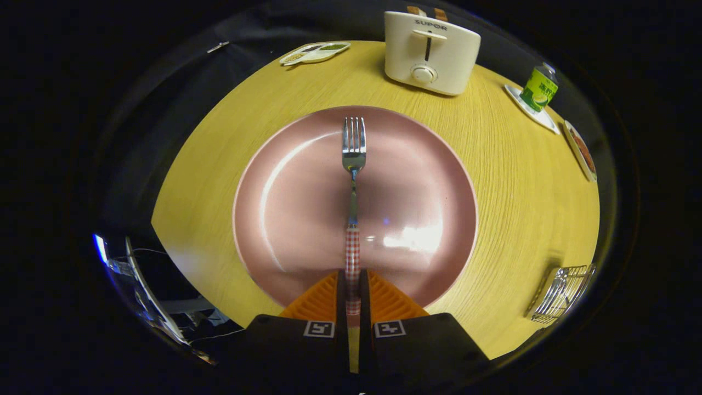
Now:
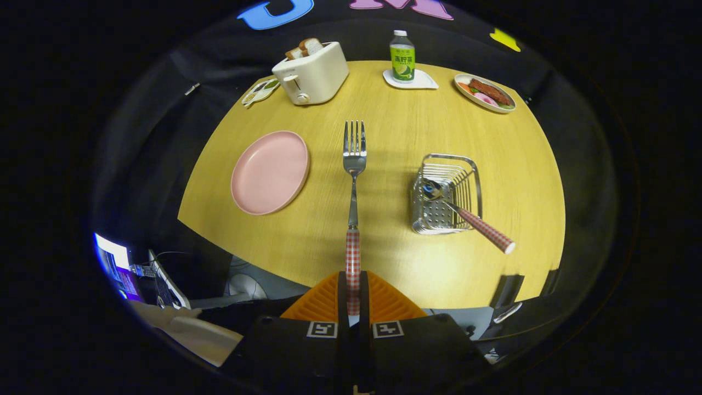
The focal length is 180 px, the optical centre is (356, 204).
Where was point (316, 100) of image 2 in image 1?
[440, 88]
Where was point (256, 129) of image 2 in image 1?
[307, 102]
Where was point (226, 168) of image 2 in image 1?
[233, 169]
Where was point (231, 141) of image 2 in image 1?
[250, 116]
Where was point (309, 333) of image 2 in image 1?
on the gripper
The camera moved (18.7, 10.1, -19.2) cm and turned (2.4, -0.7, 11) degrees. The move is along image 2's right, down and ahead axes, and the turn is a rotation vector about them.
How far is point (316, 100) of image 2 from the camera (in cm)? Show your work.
Same point in image 1: (440, 88)
Lens distortion: too large to triangulate
Depth by eye ≈ 37.4 cm
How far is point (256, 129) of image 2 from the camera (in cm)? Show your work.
Same point in image 1: (307, 102)
Lens distortion: too large to triangulate
Depth by eye ≈ 42.4 cm
